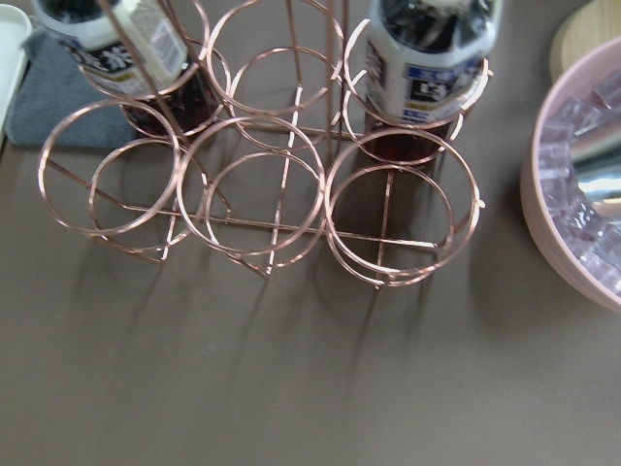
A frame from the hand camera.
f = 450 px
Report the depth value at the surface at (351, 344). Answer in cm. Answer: About 35.0 cm from the camera.
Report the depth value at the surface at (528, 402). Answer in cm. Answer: About 33.3 cm from the camera.
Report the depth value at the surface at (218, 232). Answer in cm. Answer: About 37.6 cm from the camera.
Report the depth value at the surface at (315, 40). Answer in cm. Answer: About 41.1 cm from the camera.
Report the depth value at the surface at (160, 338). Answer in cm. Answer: About 35.8 cm from the camera.
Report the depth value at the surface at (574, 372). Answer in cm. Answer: About 33.6 cm from the camera.
